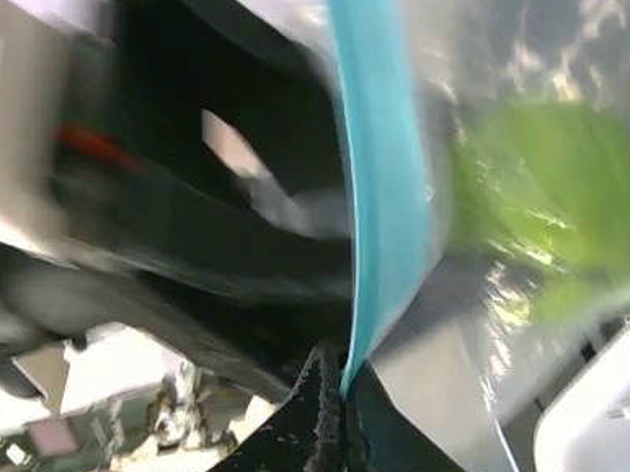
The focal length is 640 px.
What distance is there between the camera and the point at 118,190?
130 mm

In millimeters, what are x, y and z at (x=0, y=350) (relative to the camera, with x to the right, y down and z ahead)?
(-92, 34, 190)

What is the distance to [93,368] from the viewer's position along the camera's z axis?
2893 millimetres

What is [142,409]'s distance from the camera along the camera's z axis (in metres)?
2.881

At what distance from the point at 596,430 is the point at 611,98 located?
17.3 cm

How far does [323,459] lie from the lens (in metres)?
0.084

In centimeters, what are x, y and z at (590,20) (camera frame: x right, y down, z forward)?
(14.2, -11.1, 32.8)

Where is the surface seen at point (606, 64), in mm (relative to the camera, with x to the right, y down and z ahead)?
(149, -88, 324)

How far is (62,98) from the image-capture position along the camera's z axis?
12.4cm

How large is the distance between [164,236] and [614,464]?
0.222m

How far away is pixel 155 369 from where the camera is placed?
9.016 ft

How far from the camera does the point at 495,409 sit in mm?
474

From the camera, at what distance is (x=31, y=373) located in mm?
638

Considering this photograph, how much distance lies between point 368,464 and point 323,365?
0.164 ft

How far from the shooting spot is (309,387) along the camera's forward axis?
0.117 meters

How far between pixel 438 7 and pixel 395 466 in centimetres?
37.4

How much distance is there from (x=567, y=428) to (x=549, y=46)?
21.7cm

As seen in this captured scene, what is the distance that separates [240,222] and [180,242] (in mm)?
14
